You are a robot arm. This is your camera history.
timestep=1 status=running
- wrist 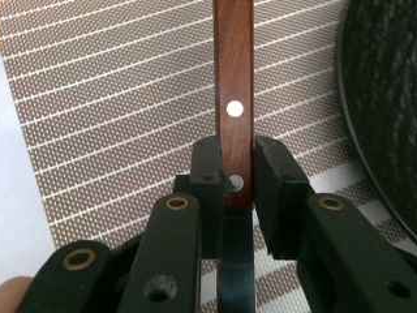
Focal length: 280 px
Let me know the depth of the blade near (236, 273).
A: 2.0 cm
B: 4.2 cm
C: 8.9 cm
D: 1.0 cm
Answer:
C: 8.9 cm
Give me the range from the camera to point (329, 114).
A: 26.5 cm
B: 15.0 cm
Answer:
B: 15.0 cm
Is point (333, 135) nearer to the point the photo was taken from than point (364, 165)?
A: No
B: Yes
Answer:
A: No
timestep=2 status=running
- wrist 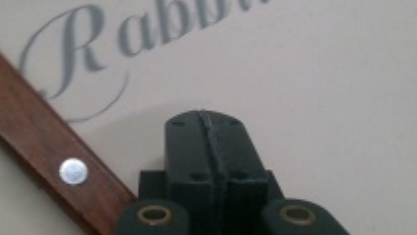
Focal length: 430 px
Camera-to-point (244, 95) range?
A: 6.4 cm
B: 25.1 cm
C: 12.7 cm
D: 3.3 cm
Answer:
C: 12.7 cm
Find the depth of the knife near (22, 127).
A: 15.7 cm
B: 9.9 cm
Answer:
B: 9.9 cm
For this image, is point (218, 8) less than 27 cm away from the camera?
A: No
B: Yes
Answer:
B: Yes
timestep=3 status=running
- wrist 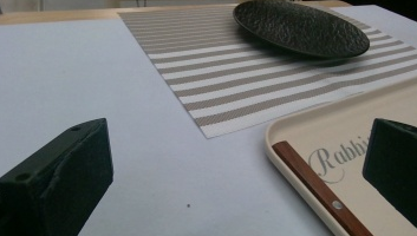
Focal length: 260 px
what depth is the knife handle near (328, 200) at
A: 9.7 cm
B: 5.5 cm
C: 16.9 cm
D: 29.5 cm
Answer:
C: 16.9 cm
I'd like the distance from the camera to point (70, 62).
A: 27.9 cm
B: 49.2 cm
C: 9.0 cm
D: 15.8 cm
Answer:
A: 27.9 cm
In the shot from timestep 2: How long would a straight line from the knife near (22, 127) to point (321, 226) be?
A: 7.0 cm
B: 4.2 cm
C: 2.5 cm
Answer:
A: 7.0 cm
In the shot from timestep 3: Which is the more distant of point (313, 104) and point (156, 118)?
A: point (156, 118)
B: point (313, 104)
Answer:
B: point (313, 104)
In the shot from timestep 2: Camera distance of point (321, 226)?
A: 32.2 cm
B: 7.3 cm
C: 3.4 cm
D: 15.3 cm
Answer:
B: 7.3 cm
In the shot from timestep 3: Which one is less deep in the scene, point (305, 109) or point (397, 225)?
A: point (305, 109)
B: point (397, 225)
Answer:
B: point (397, 225)
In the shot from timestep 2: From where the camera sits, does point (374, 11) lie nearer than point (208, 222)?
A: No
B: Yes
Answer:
A: No
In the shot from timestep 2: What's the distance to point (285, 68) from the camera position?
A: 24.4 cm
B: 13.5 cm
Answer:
B: 13.5 cm
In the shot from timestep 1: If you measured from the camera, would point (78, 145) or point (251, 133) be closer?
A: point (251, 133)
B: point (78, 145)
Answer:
A: point (251, 133)
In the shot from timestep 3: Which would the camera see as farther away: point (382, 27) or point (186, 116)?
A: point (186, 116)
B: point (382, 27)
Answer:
B: point (382, 27)
